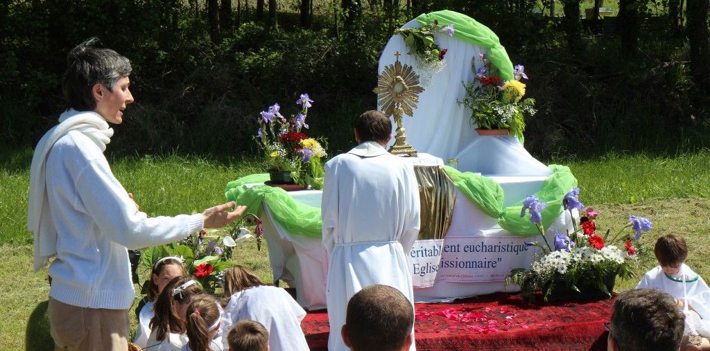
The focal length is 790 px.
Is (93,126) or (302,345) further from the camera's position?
(302,345)

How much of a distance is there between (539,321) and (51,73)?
12.7 metres

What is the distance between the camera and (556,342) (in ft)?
19.3

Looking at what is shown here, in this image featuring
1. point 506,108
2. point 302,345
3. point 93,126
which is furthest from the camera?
point 506,108

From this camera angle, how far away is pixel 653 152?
551 inches

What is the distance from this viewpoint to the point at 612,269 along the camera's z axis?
6.74 meters

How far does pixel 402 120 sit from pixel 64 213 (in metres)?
5.15

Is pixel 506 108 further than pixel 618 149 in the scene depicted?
No

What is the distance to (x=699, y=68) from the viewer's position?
1620 cm

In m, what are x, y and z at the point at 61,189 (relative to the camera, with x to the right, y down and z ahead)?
(-1.14, 0.05, 3.09)

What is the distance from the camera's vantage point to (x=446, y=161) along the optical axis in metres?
8.01

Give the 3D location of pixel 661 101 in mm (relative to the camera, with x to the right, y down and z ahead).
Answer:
(6162, -1490, 15930)

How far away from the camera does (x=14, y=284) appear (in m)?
7.90

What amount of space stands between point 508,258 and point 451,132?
1650 mm

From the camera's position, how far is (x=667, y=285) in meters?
5.49

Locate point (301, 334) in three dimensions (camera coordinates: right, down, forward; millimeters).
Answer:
(-294, 873, 4340)

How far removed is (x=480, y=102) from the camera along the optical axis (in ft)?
25.9

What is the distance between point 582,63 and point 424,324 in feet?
38.5

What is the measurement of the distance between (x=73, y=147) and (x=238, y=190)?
3.63 meters

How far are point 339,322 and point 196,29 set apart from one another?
12.9m

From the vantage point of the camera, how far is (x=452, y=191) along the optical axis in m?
6.82

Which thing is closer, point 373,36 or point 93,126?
point 93,126

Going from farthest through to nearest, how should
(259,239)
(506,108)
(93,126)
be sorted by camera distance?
1. (506,108)
2. (259,239)
3. (93,126)
